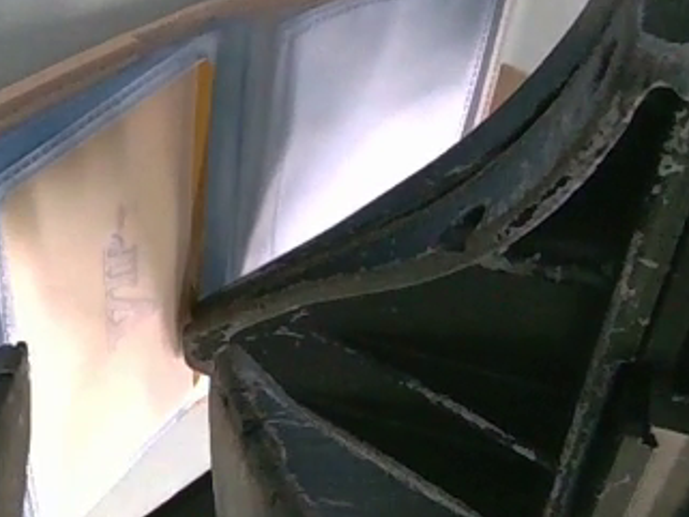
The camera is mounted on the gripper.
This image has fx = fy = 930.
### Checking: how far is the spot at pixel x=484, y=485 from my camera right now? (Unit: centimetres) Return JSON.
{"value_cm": 17.6}

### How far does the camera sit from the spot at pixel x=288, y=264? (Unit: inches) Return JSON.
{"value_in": 7.1}

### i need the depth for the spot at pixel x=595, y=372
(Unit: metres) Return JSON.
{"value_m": 0.146}

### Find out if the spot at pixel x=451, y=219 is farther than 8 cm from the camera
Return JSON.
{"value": true}

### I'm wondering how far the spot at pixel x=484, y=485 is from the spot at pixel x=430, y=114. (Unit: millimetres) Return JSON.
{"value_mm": 88}

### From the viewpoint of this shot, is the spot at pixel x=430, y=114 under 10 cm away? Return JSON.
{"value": false}

